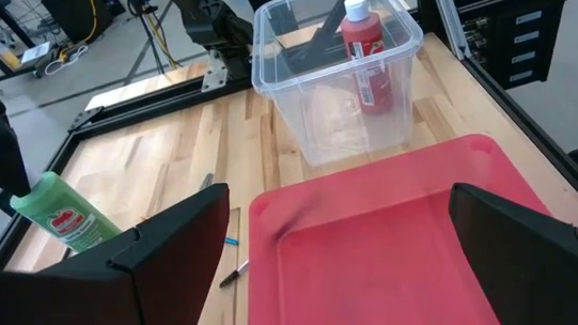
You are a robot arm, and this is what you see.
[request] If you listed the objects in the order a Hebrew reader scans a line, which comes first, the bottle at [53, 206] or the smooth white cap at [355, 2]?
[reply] the smooth white cap
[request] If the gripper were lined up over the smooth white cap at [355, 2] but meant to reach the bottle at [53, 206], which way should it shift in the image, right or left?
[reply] left
